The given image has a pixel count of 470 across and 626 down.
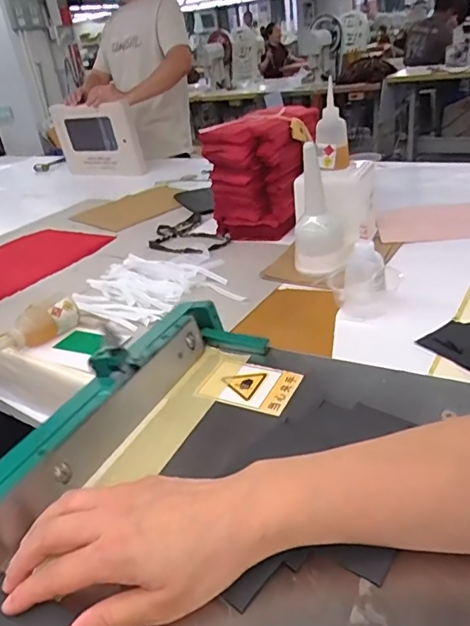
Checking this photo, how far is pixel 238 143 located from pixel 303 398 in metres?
0.737

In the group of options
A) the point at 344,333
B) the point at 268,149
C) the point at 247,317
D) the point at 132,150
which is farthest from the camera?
the point at 132,150

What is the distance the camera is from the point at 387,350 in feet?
2.581

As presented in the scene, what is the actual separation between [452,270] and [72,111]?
1.402m

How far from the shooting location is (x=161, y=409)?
441 mm

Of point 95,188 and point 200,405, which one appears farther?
point 95,188

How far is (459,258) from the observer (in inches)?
40.14

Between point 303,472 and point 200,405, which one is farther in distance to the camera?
point 200,405

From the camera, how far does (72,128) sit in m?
1.807

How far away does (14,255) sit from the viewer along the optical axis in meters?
1.217

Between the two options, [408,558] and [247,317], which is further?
[247,317]

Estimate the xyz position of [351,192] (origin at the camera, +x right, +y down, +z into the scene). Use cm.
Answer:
(22.8, -23.5, 97.2)

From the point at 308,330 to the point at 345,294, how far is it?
0.277ft

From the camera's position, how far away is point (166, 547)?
0.269 m

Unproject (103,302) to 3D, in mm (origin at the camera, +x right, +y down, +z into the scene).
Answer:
(-241, -20, 912)

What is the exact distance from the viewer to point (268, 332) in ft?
2.803

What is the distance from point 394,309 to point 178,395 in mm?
453

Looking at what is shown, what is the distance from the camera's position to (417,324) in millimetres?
777

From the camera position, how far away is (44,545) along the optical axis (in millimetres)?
287

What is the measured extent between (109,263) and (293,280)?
427 mm

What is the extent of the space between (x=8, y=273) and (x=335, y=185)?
73.9 centimetres

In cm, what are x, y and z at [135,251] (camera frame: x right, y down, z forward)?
(-23.0, -14.2, 114.6)

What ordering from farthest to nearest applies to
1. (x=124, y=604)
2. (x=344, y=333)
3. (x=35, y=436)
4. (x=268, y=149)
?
1. (x=268, y=149)
2. (x=344, y=333)
3. (x=35, y=436)
4. (x=124, y=604)
